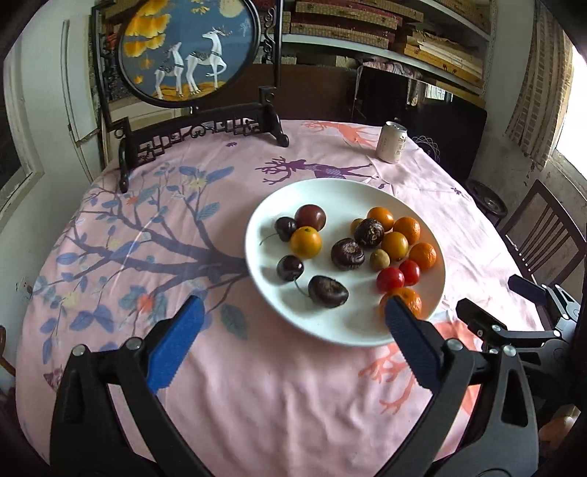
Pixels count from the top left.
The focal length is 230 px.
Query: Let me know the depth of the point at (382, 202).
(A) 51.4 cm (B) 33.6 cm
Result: B
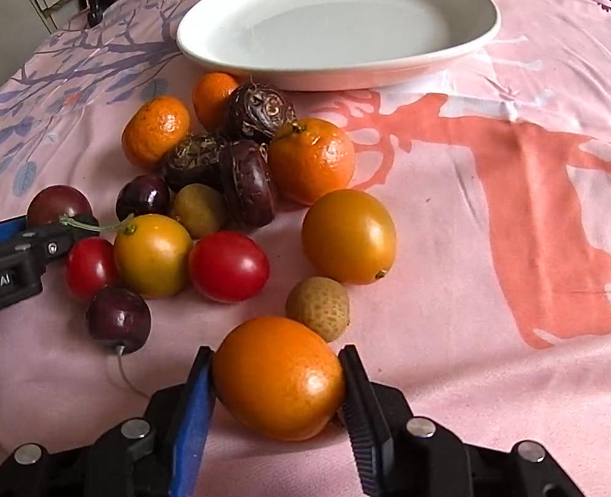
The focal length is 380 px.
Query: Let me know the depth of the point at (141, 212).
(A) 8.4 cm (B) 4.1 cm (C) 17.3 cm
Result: C
